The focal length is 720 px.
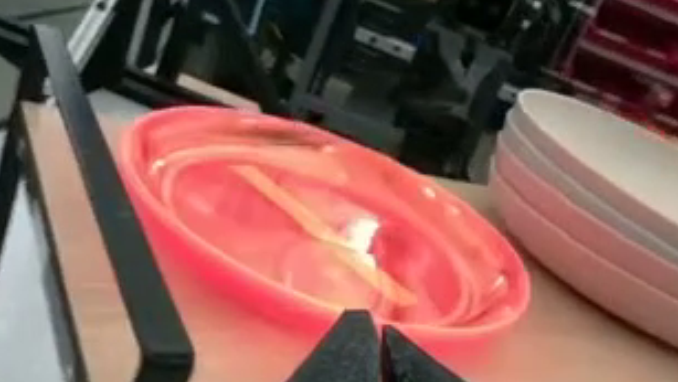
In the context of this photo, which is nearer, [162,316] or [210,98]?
[162,316]

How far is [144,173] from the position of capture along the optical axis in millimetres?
233

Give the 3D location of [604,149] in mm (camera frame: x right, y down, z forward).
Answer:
(147, -23, 409)

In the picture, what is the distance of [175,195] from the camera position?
24.7 centimetres

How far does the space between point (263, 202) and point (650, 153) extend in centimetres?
26.0

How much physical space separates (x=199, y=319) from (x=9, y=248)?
0.973ft

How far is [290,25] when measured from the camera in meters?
2.80

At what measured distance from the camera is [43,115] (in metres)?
0.27

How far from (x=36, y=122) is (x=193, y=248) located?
109mm

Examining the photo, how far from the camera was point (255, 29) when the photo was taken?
2.69 metres

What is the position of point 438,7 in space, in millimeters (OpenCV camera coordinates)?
(80, -149, 593)

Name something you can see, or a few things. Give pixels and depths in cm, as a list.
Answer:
- shelf [559, 361]: 25.4 cm

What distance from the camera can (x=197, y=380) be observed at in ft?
0.56

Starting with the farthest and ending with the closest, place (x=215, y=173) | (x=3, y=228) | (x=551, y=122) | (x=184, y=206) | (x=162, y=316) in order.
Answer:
1. (x=551, y=122)
2. (x=3, y=228)
3. (x=215, y=173)
4. (x=184, y=206)
5. (x=162, y=316)

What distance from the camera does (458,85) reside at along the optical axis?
51.3 cm

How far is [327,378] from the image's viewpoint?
0.08 meters

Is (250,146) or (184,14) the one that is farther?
(184,14)

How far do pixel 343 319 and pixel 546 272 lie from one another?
9.61 inches
